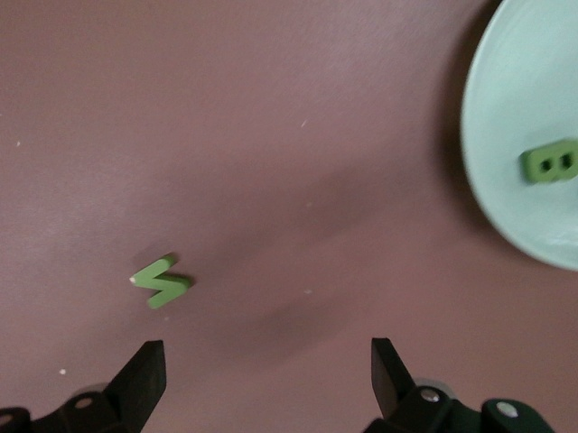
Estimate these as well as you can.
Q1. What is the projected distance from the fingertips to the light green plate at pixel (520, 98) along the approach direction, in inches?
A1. 2.3 inches.

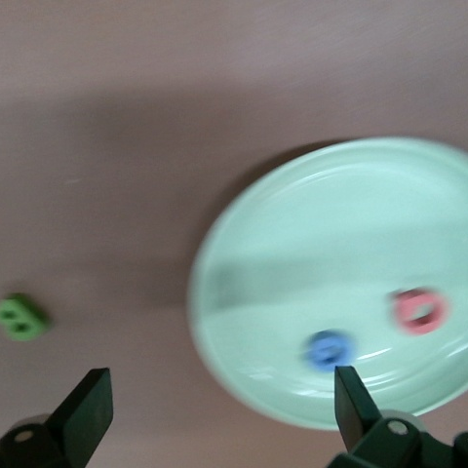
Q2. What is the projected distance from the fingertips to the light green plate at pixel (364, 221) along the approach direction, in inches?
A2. 2.7 inches.

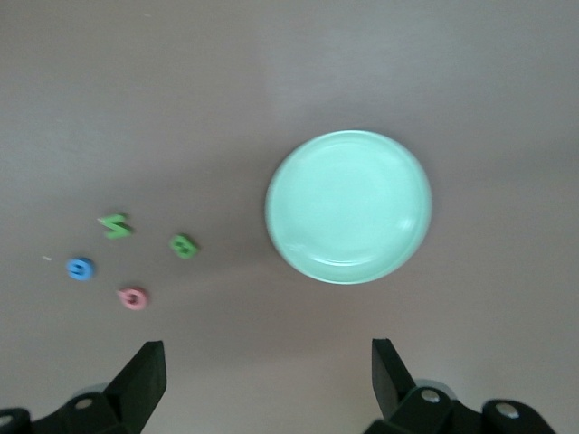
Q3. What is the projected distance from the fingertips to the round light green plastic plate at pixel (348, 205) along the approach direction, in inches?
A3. 11.6 inches.

